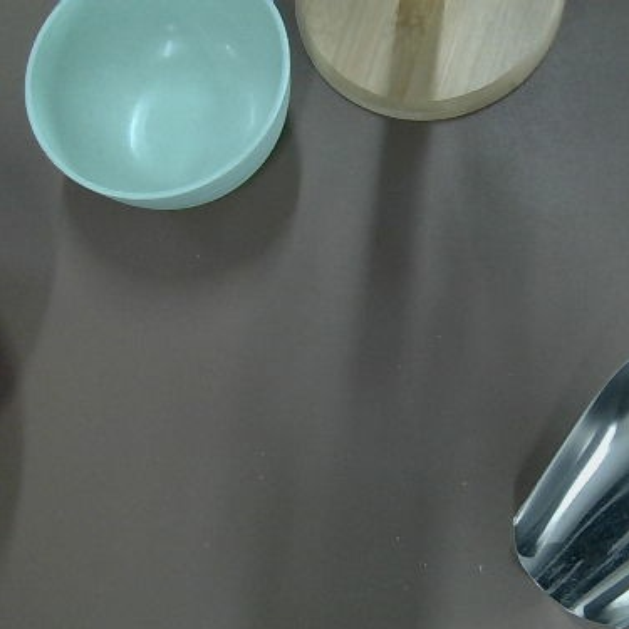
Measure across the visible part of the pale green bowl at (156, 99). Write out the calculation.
Real span ≈ 13.1 cm
Edges: (27, 104), (287, 104)
Span in pixels = 287 - 27 = 260 px
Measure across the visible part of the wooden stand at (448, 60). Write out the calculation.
Real span ≈ 12.5 cm
Edges: (312, 60), (540, 60)
Span in pixels = 540 - 312 = 228 px
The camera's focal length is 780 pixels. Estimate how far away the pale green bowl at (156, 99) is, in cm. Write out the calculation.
Distance from the camera = focal length · real span / span in pixels = 780 · 13.1 / 260 = 39.3 cm
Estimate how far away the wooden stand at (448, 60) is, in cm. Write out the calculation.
Distance from the camera = focal length · real span / span in pixels = 780 · 12.5 / 228 = 42.8 cm
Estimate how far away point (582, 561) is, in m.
0.364
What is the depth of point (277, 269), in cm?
41.9
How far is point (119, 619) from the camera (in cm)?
39.8
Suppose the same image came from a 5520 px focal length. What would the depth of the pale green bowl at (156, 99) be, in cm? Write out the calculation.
Distance from the camera = focal length · real span / span in pixels = 5520 · 13.1 / 260 = 278.1 cm
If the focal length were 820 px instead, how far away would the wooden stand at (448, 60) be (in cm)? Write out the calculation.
Distance from the camera = focal length · real span / span in pixels = 820 · 12.5 / 228 = 45.0 cm
